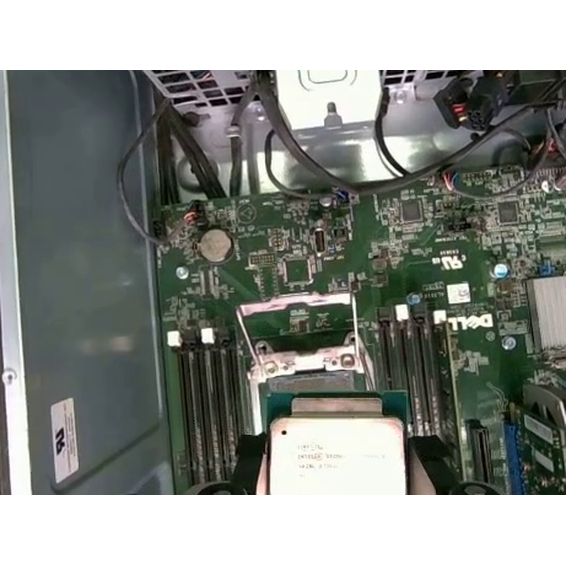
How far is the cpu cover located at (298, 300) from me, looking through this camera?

From the viewpoint of this photo, the cpu cover located at (298, 300) is 30.2 centimetres away.

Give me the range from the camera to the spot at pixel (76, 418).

The z-distance from the camera to the spot at pixel (76, 418) is 21.1 centimetres.

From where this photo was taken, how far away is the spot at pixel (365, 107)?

The depth of the spot at pixel (365, 107) is 22.0 centimetres.

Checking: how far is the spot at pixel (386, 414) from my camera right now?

The distance from the camera to the spot at pixel (386, 414) comes out to 15.1 centimetres.

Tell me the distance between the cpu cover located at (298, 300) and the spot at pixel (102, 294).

The Euclidean distance from the cpu cover located at (298, 300) to the spot at pixel (102, 294) measures 11.5 centimetres.

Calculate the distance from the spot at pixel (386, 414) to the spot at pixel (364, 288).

The spot at pixel (386, 414) and the spot at pixel (364, 288) sit about 15.3 centimetres from each other.

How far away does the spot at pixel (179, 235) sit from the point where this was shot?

In this image, the depth of the spot at pixel (179, 235) is roughly 31.2 centimetres.

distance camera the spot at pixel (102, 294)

Looking through the camera, the spot at pixel (102, 294) is about 24.4 centimetres away.

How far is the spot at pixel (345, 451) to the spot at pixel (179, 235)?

Straight-line distance, the spot at pixel (345, 451) to the spot at pixel (179, 235): 20.2 centimetres.

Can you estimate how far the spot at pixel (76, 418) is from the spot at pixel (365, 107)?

Taking depth into account, the spot at pixel (365, 107) and the spot at pixel (76, 418) are 18.7 centimetres apart.

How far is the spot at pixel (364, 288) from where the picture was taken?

The depth at the spot at pixel (364, 288) is 29.8 centimetres.

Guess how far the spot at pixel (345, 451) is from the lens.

From the lens, the spot at pixel (345, 451) is about 14.7 centimetres away.

